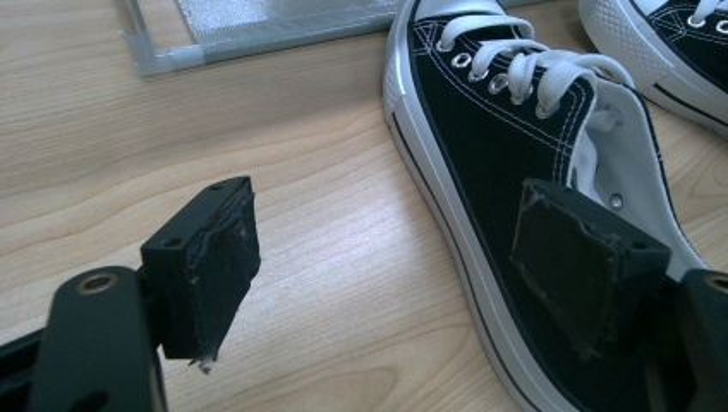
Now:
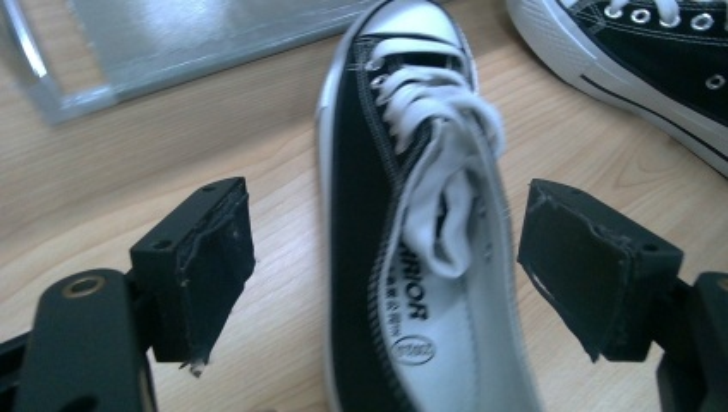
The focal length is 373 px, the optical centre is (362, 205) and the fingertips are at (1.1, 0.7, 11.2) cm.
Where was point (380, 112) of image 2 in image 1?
[481, 87]
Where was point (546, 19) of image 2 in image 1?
[623, 26]
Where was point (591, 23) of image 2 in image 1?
[672, 31]
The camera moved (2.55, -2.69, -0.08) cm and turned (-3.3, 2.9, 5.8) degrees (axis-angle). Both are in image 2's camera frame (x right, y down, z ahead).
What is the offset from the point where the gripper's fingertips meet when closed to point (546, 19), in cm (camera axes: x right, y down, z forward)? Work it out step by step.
In image 1: (623, 26)
Lens distortion: small
With the camera's turn undone = (623, 26) rotated by (3.3, -2.9, -5.8) degrees = (583, -20)
Disparity in y = -20 − 19 = -39 px
Pixels from centre = -20 − 205 = -225 px
Depth = (focal length × move down − pixels from centre × move ahead) / disparity = (373 × (-2.69) − (-225) × (-0.08)) / (-39) = (-1003.37 − 18) / (-39) = -1021.37 / (-39) = 26.2 cm
Right of the camera ≈ 13.1 cm
Down from the camera ≈ -13.2 cm
From the fingertips = (right, down, depth) − fingertips = (13.1, -13.2, 26.2) − (1.1, 0.7, 11.2) = (12.0, -13.9, 15.0) cm
Between the fingers? no
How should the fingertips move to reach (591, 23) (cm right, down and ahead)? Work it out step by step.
In image 1: (672, 31)
Lens distortion: small
With the camera's turn undone = (672, 31) rotated by (3.3, -2.9, -5.8) degrees = (630, -18)
Disparity in y = -18 − 23 = -41 px
Pixels from centre = -18 − 205 = -223 px
Depth = (focal length × move down − pixels from centre × move ahead) / disparity = (373 × (-2.69) − (-223) × (-0.08)) / (-41) = (-1003.37 − 17.84) / (-41) = -1021.21 / (-41) = 24.9 cm
Right of the camera ≈ 15.5 cm
Down from the camera ≈ -12.3 cm
From the fingertips = (right, down, depth) − fingertips = (15.5, -12.3, 24.9) − (1.1, 0.7, 11.2) = (14.4, -13.0, 13.7) cm
Between the fingers? no
